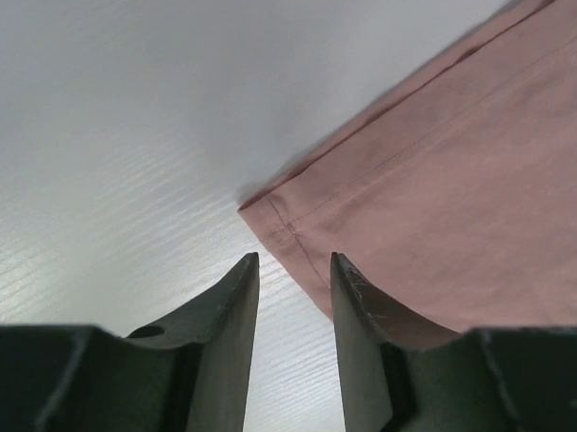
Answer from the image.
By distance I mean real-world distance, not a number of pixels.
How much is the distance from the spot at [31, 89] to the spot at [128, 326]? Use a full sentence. The distance of the spot at [31, 89] from the spot at [128, 326] is about 121 mm.
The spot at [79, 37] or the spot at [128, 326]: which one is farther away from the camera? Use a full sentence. For the spot at [79, 37] versus the spot at [128, 326], the deeper object is the spot at [128, 326].
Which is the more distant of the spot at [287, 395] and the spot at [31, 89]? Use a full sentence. Given the spot at [287, 395] and the spot at [31, 89], the farther one from the lens is the spot at [287, 395].
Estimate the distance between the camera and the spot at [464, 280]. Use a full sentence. As far as I can tell, the spot at [464, 280] is 210 mm from the camera.
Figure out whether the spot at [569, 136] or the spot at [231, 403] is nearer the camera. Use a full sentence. Of the spot at [231, 403] and the spot at [569, 136], the camera is closer to the spot at [231, 403].
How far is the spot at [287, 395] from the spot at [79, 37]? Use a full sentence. The spot at [79, 37] lies at a distance from the spot at [287, 395] of about 214 mm.
